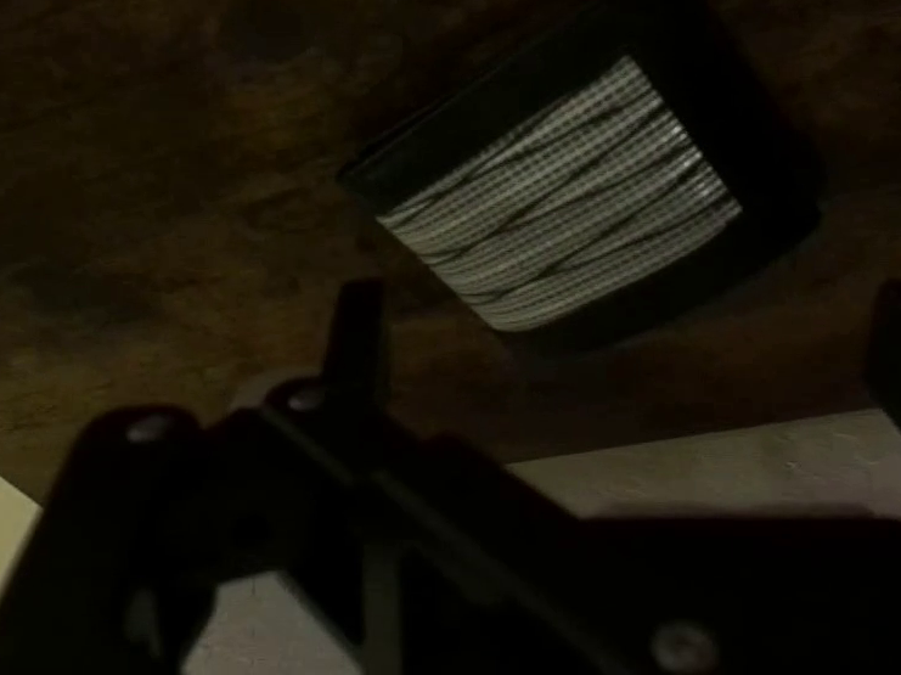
The true width of the wallet is 11 cm.
Between the wallet @ column 562, row 202 and the dark brown table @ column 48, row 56, the distance is 16 cm.
The image puts the dark brown table at a depth of 27 cm.
